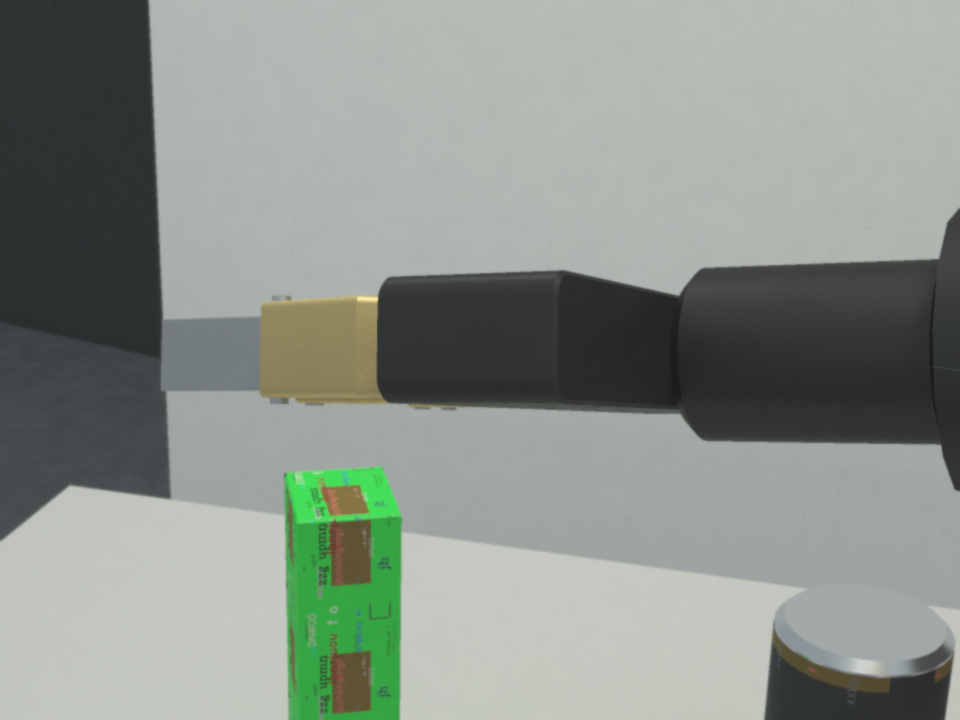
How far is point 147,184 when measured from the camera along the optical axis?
12.680 feet

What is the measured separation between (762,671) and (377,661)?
29.2 cm

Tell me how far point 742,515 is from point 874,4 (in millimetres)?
352

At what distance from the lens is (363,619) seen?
0.626 meters

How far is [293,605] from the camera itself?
25.07 inches

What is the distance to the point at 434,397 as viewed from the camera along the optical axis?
32.7 centimetres

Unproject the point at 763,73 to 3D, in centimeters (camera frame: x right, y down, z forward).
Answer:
(17.7, -17.9, 102.0)

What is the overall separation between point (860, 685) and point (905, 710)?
22mm

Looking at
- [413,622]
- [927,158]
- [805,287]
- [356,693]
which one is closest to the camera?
[805,287]

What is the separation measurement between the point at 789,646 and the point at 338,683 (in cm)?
18.4

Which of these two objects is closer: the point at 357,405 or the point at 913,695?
the point at 913,695

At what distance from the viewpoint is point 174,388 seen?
0.416 meters

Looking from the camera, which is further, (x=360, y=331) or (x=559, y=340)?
(x=360, y=331)

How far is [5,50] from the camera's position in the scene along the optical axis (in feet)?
12.972

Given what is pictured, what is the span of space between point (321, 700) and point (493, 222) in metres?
0.520

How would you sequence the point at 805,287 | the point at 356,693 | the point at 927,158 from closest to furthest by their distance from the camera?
the point at 805,287, the point at 356,693, the point at 927,158

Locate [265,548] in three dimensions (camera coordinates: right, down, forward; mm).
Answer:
(-128, 112, 973)

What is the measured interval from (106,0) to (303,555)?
337.3 centimetres

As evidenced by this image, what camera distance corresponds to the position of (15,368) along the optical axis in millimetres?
3916

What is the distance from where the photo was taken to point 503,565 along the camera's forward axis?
3.148 ft

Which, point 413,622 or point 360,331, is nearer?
point 360,331

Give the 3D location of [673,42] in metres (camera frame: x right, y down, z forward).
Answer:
(0.122, -0.200, 1.028)

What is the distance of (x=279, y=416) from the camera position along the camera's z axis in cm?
118.9
